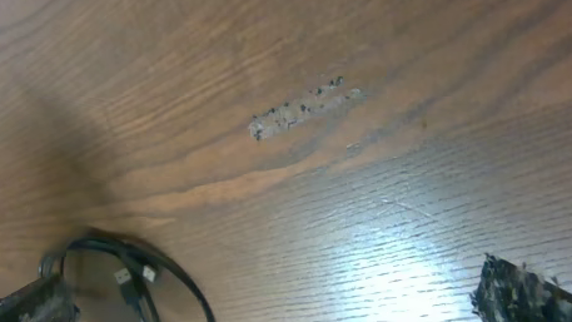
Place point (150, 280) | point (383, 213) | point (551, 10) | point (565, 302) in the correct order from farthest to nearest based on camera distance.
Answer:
1. point (150, 280)
2. point (383, 213)
3. point (551, 10)
4. point (565, 302)

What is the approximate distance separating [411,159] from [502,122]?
0.052 m

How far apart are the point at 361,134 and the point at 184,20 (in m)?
0.150

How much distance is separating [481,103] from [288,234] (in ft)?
0.496

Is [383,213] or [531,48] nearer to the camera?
[531,48]

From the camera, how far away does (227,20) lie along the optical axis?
0.274 meters

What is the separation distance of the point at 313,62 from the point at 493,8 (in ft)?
0.331

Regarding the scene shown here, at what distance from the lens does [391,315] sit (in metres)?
0.278

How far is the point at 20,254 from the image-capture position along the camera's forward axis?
44.6cm

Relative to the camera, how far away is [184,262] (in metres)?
0.344

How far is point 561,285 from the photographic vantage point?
23.1cm

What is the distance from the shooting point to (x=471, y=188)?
239 mm

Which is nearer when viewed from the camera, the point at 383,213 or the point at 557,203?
the point at 557,203

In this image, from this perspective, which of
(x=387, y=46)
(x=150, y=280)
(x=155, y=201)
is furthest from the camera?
(x=150, y=280)

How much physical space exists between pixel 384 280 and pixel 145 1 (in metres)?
0.262

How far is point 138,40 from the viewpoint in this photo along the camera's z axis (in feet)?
1.011

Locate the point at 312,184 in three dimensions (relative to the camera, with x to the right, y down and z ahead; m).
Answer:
(0.017, 0.016, 0.279)

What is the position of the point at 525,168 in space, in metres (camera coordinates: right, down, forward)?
(0.128, 0.004, 0.225)

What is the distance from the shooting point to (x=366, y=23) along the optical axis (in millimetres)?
239

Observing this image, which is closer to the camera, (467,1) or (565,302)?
(565,302)

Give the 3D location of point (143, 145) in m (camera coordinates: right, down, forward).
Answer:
(-0.119, -0.013, 0.332)

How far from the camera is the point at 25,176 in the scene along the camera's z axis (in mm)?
409
